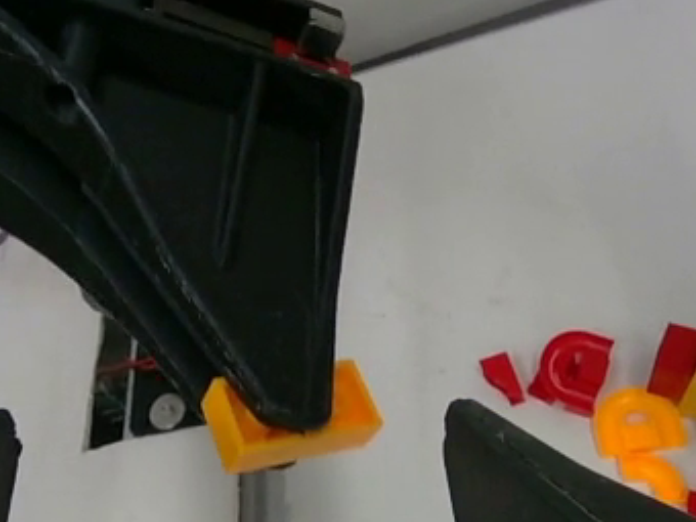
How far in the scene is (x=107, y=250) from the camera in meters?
0.168

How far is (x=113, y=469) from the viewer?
0.581m

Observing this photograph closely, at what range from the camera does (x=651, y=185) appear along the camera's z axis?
0.599 meters

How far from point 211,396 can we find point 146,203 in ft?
0.129

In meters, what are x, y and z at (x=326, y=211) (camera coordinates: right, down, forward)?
(-0.005, -0.010, 0.173)

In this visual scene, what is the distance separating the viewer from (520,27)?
742mm

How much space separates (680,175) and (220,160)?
50.1cm

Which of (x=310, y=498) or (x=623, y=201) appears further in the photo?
(x=623, y=201)

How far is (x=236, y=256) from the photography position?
157 millimetres

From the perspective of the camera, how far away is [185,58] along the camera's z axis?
0.569ft

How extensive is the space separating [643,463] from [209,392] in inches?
15.28

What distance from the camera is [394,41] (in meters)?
0.858

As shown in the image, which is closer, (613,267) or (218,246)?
(218,246)

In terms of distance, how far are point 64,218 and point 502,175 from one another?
1.672 feet

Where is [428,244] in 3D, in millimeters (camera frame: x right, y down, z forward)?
(60, -12, 626)

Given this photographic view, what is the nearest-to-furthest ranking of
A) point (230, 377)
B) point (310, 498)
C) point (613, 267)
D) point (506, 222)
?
point (230, 377)
point (310, 498)
point (613, 267)
point (506, 222)

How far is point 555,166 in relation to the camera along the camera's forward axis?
2.086 ft

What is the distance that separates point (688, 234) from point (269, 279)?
1.560 ft

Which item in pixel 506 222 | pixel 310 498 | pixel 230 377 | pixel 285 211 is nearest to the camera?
pixel 230 377

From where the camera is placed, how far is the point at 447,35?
85.5 centimetres

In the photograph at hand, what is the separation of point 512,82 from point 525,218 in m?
0.147

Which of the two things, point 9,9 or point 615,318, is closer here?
point 9,9

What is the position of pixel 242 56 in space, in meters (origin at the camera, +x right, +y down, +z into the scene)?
(-0.023, -0.044, 0.176)
